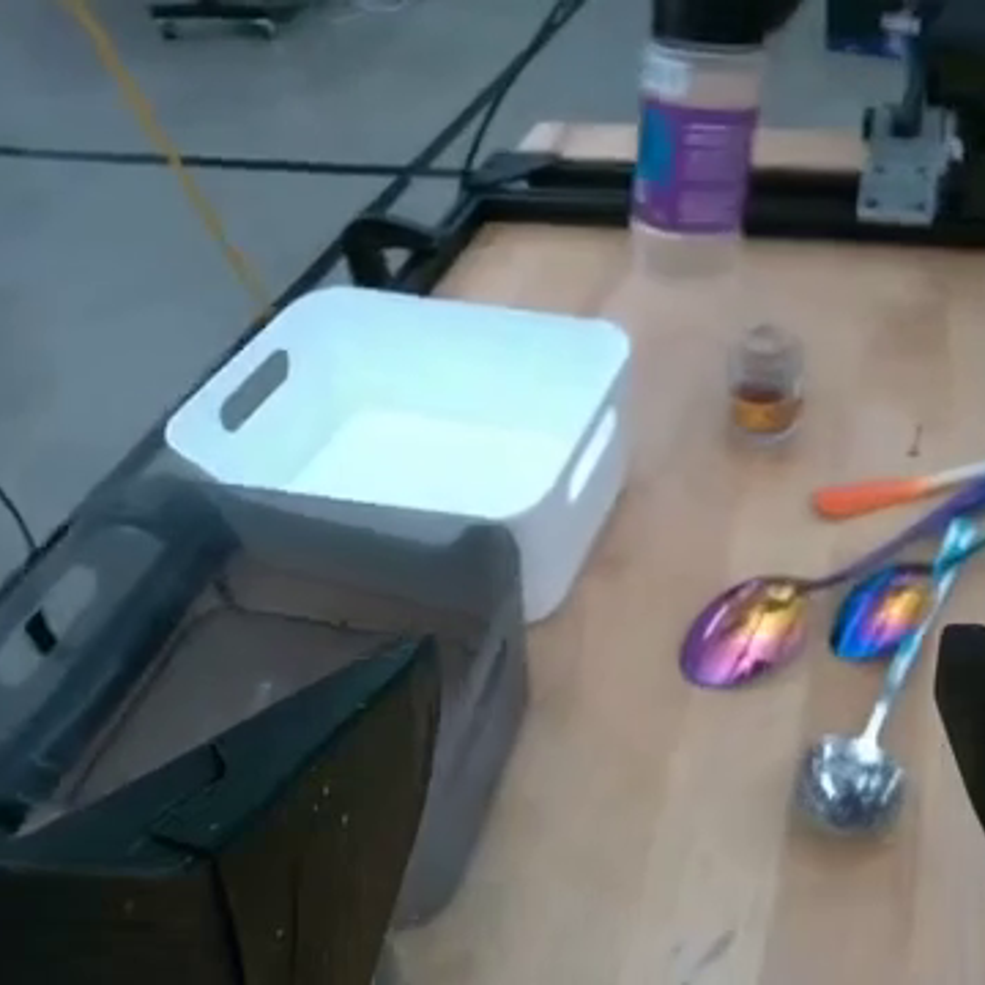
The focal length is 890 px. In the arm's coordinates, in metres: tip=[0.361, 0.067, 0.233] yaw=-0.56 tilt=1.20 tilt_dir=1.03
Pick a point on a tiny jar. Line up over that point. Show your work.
Tiny jar: pixel (759, 378)
Where the gripper would land: below the picture
Gap right in the picture ≈ 0.060 m
Gap up in the picture ≈ 0.314 m
Picture right, in the arm's axes = (cos(yaw), sin(yaw)) = (cos(-0.56), sin(-0.56)) = (0.847, -0.531)
Picture up, in the arm's axes = (-sin(yaw), cos(yaw)) = (0.531, 0.847)
Move = gap right × picture right + gap up × picture up = 0.060 × (0.847, -0.531) + 0.314 × (0.531, 0.847) = (0.218, 0.234) m
Target = tip + move = (0.361, 0.067) + (0.218, 0.234) = (0.579, 0.301) m
Length of the move = √(0.218² + 0.234²) = 0.320 m
Lined up before the move (within 0.02 m)? 0.320 ≥ 0.02, so no
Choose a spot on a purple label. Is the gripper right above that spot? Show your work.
Purple label: pixel (696, 132)
Where the gripper would land: below the picture
Gap right in the picture ≈ 0.023 m
Gap up in the picture ≈ 0.259 m
Picture right, in the arm's axes = (cos(yaw), sin(yaw)) = (cos(-0.56), sin(-0.56)) = (0.847, -0.531)
Picture up, in the arm's axes = (-sin(yaw), cos(yaw)) = (0.531, 0.847)
Move = gap right × picture right + gap up × picture up = 0.023 × (0.847, -0.531) + 0.259 × (0.531, 0.847) = (0.157, 0.207) m
Target = tip + move = (0.361, 0.067) + (0.157, 0.207) = (0.518, 0.274) m
Length of the move = √(0.157² + 0.207²) = 0.260 m
Lined up (within 0.02 m)? 0.260 ≥ 0.02, so no
